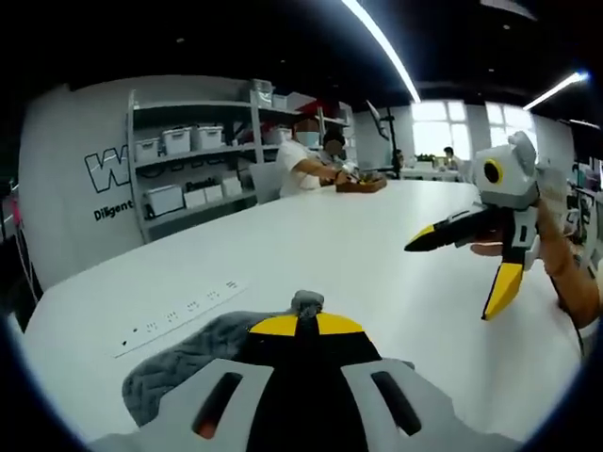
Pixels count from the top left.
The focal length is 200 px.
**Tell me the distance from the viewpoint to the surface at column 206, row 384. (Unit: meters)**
0.047 meters.

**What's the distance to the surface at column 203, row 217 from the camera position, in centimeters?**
232.7 centimeters.

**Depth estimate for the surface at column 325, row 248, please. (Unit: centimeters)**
44.6 centimeters.

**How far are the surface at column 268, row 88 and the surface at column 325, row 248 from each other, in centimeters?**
278.4 centimeters.

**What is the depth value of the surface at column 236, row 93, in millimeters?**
2461 millimeters.

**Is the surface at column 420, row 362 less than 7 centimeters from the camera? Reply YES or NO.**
NO.

